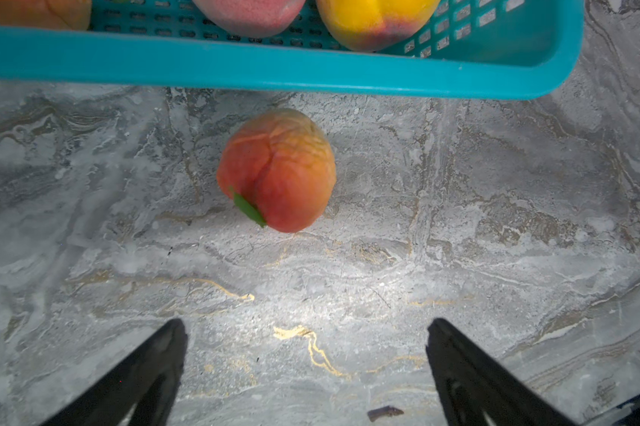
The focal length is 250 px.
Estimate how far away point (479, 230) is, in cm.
22.9
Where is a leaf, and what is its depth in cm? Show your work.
Location: (247, 208)
Edges: (233, 196), (266, 225)
Span in pixels = sqrt((266 - 233)**2 + (225 - 196)**2) = 44 px
Actual span ~ 2.2 cm
Distance = focal length * actual span / span in pixels = 250 * 2.2 / 44 = 12.5 cm
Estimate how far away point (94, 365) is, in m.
0.165
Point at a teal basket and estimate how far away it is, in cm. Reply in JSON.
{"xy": [496, 45], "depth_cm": 13.5}
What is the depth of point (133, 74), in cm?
7.7
